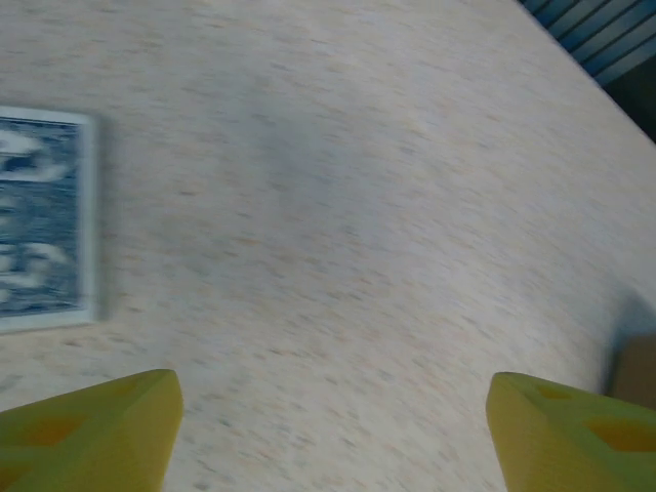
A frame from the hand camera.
### is the camera less than 120 mm away from the spot at column 521, row 328
a. No b. Yes
a

### Is the spot at column 37, row 160 at a shallower depth than the spot at column 254, row 37?
a. Yes b. No
a

### Which is closer to the camera if you compare the spot at column 431, row 298 and the spot at column 654, row 245?
a. the spot at column 654, row 245 b. the spot at column 431, row 298
b

### What's the camera's distance to the spot at column 312, row 88?
a. 1233 mm b. 724 mm c. 425 mm d. 249 mm
d

